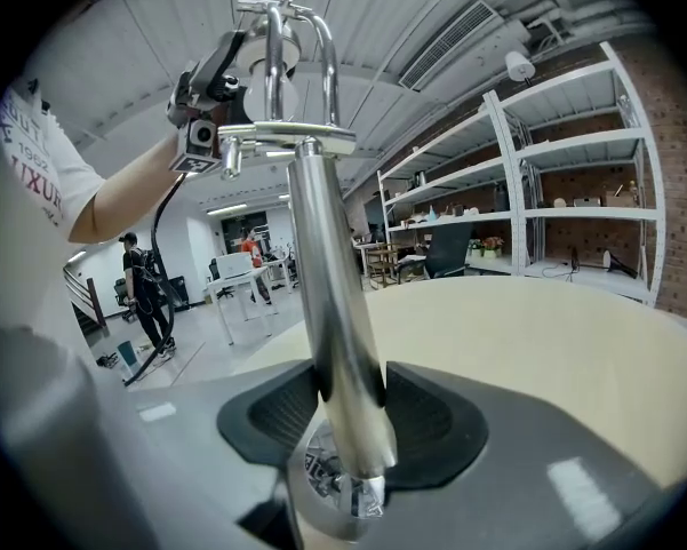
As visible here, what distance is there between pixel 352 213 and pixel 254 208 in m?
3.027

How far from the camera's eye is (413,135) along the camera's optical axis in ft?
7.127

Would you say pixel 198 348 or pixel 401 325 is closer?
pixel 401 325

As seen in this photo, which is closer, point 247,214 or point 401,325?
point 401,325

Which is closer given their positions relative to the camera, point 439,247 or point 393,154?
point 439,247

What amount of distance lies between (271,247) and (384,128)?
163.27 inches

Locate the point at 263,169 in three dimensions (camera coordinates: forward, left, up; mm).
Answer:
(3292, 1765, 2293)

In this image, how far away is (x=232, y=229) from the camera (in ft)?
15.866

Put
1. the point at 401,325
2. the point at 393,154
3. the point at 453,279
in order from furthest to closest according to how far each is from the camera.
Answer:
the point at 393,154 > the point at 453,279 > the point at 401,325

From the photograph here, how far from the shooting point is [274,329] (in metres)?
2.301

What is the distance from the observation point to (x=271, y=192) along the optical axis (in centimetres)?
442.9

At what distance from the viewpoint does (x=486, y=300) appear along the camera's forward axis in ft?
1.214

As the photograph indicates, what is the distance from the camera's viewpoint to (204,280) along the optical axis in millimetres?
4187

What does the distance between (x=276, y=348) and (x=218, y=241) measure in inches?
242.38

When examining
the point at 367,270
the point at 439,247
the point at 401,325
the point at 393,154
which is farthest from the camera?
the point at 367,270

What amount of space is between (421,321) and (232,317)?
3552mm

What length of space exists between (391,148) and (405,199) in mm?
1398

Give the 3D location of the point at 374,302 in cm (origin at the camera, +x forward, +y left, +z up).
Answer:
(50.5, -9.2, -8.2)

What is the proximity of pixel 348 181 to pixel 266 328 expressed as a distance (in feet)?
14.720

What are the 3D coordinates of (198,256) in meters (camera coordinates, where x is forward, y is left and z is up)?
(4.065, 4.055, 0.521)

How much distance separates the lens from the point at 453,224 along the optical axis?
133.1 cm

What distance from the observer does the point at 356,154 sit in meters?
3.123

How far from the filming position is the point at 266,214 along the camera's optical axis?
4.790 m
